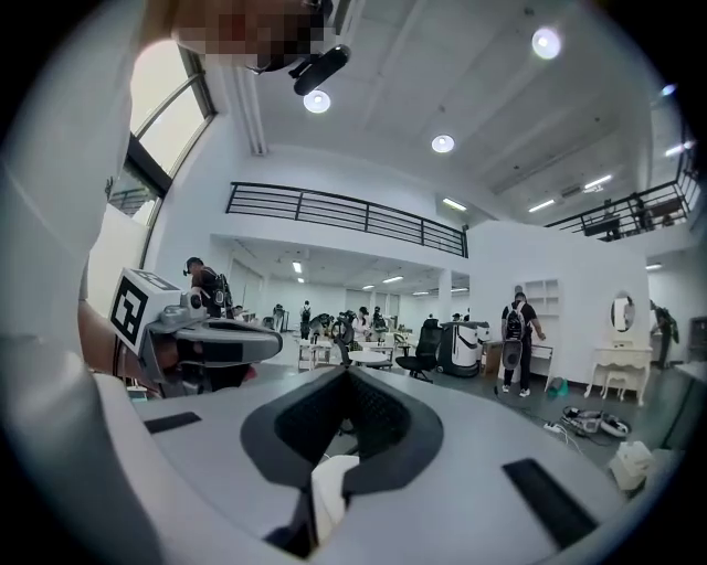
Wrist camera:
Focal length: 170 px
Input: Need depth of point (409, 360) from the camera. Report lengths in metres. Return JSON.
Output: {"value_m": 2.50}
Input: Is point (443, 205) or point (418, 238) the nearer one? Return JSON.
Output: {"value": "point (418, 238)"}
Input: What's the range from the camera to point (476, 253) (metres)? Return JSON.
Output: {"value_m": 3.81}
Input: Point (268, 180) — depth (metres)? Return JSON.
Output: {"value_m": 3.29}
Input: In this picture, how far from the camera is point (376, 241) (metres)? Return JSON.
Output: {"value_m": 3.48}
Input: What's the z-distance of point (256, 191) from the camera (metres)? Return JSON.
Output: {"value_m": 3.19}
